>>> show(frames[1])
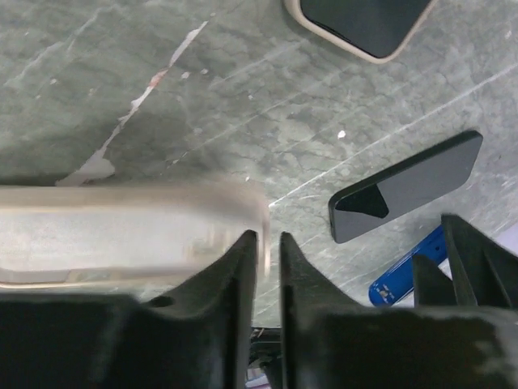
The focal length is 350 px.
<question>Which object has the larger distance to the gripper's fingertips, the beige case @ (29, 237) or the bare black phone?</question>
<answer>The bare black phone</answer>
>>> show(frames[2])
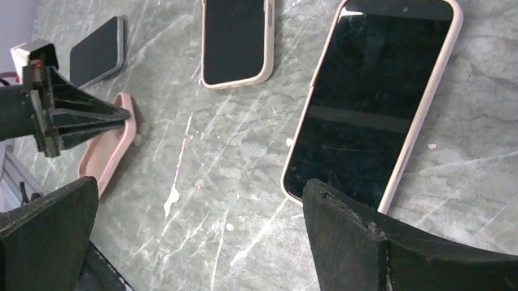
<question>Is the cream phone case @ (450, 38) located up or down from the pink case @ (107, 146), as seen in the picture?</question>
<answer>Up</answer>
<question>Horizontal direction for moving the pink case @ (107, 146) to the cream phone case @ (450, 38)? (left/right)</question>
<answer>Right</answer>
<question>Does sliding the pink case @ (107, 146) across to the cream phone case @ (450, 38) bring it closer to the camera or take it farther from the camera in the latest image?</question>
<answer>Closer</answer>
